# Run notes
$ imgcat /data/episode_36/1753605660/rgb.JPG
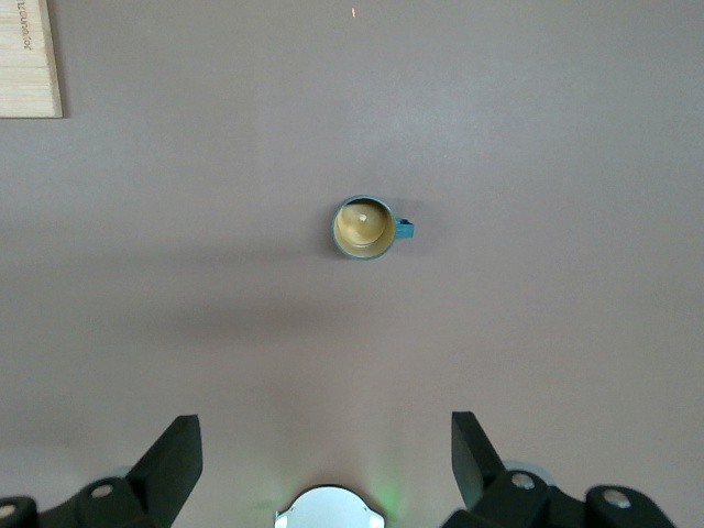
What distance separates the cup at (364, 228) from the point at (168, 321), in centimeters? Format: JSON {"answer_cm": 34.2}
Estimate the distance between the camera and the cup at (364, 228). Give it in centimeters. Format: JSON {"answer_cm": 63.0}
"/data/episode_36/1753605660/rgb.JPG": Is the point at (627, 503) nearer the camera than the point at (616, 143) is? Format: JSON {"answer": true}
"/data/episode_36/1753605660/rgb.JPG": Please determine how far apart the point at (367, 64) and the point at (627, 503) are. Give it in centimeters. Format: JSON {"answer_cm": 60.0}
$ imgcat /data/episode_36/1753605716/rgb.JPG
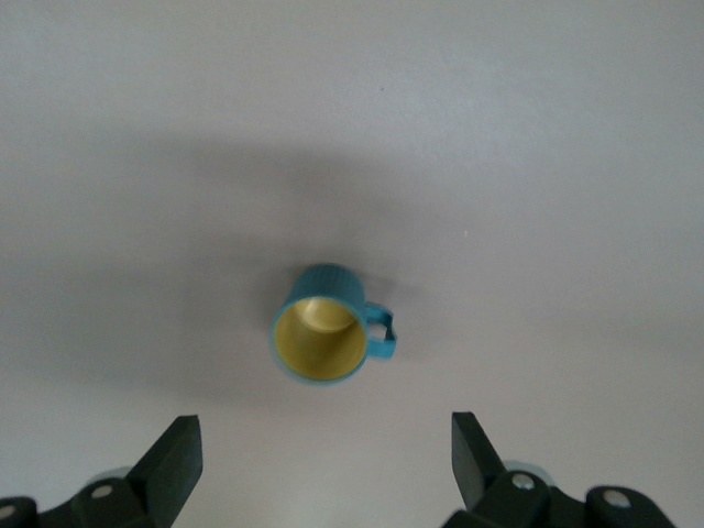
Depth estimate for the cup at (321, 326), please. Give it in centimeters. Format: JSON {"answer_cm": 44.5}
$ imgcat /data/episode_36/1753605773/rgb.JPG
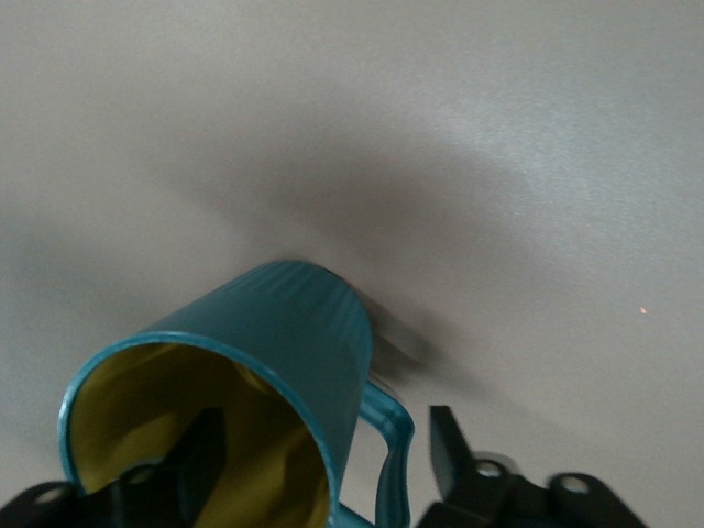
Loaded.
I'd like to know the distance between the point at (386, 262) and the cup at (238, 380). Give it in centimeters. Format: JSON {"answer_cm": 8.7}
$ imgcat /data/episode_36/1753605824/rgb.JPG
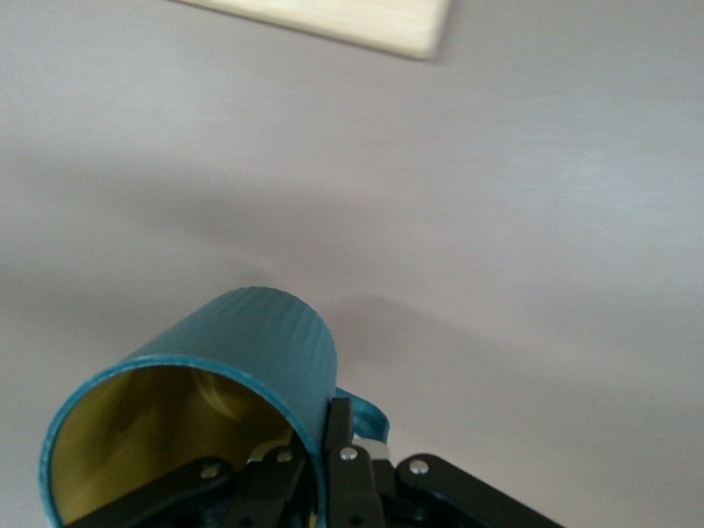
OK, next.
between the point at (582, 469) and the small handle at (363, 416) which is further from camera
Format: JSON {"answer": "point at (582, 469)"}
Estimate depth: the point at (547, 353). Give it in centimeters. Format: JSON {"answer_cm": 27.6}
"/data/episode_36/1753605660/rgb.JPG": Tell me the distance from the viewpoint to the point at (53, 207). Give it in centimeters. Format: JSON {"answer_cm": 63.5}
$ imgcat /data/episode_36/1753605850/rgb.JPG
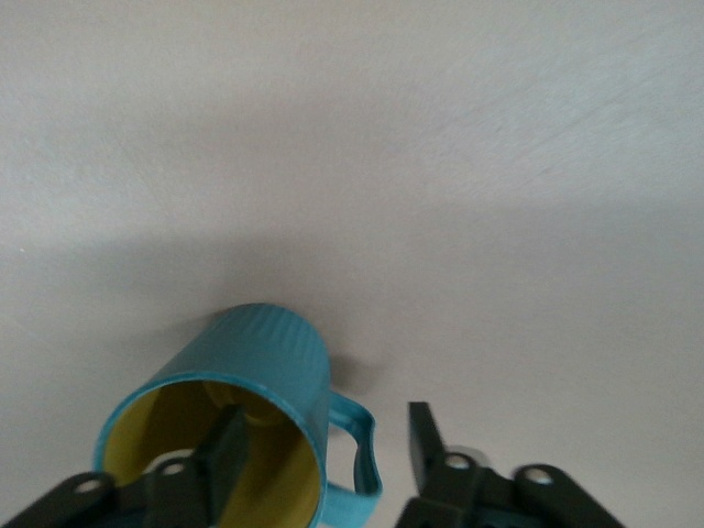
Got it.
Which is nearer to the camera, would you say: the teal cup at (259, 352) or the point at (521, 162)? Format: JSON {"answer": "teal cup at (259, 352)"}
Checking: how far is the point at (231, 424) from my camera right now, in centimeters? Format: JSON {"answer_cm": 14.1}
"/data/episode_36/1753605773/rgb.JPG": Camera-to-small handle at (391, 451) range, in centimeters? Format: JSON {"answer_cm": 19.7}
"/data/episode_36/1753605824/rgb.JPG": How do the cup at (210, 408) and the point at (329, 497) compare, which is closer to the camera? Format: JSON {"answer": "point at (329, 497)"}
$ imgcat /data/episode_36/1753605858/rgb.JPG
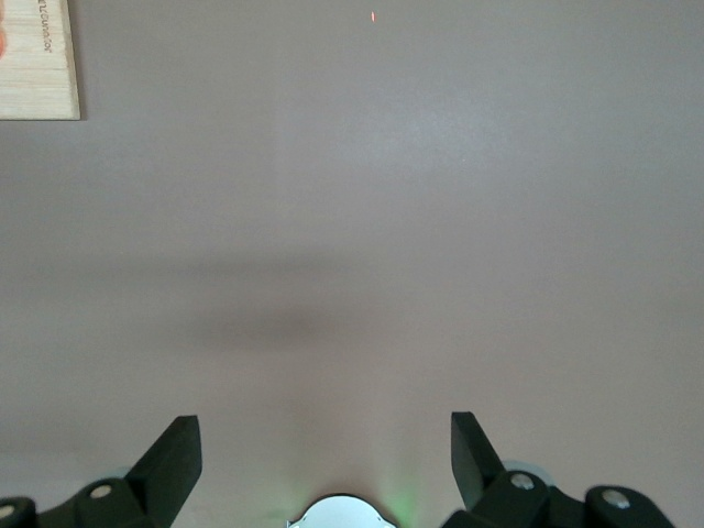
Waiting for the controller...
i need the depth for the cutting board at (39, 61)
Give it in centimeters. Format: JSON {"answer_cm": 58.3}
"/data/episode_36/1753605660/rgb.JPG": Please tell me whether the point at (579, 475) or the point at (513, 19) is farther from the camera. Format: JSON {"answer": "point at (579, 475)"}
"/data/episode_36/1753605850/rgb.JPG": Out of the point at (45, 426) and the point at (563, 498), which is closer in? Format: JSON {"answer": "point at (563, 498)"}
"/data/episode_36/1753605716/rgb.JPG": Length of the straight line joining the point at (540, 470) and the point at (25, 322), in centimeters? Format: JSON {"answer_cm": 60.1}
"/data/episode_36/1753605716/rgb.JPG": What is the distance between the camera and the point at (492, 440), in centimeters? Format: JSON {"answer_cm": 48.0}
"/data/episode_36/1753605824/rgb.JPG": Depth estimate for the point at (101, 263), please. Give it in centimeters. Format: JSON {"answer_cm": 30.4}
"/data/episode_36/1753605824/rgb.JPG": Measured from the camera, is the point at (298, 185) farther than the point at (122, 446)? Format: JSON {"answer": true}
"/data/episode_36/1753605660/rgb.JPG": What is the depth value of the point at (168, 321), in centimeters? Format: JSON {"answer_cm": 66.9}
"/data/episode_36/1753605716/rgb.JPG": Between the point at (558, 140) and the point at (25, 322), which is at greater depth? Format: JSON {"answer": "point at (25, 322)"}
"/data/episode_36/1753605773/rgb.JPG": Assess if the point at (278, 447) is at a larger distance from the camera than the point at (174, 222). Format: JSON {"answer": false}
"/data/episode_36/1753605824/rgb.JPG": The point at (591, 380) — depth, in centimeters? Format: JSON {"answer_cm": 27.5}
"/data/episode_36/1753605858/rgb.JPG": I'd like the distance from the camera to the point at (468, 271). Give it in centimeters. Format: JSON {"answer_cm": 63.9}
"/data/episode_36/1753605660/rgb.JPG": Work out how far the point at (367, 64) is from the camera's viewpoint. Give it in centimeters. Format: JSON {"answer_cm": 59.0}
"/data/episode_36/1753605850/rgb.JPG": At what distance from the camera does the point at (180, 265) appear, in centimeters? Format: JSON {"answer_cm": 23.4}
